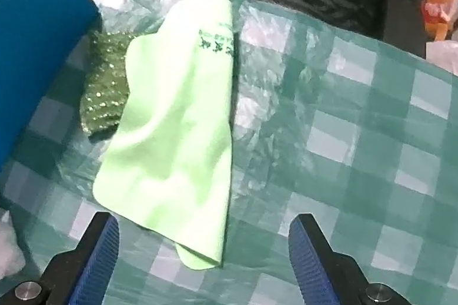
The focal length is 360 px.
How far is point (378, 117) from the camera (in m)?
0.239
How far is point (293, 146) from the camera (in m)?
0.242
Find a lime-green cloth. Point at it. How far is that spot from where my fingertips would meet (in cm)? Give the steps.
Where the fingertips would meet: at (205, 230), depth ~ 12.9 cm
Lime-green cloth: at (163, 173), depth ~ 24.5 cm
Ahead = object depth - fingertip depth = 24.5 - 12.9 = 11.6 cm
Right of the fingertips ~ -2.7 cm
Down from the fingertips ~ -0.7 cm
Straight-line distance = sqrt(ahead**2 + right**2 + down**2) = sqrt(11.6**2 + (-2.7)**2 + (-0.7)**2) = 11.9 cm
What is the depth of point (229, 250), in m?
0.231
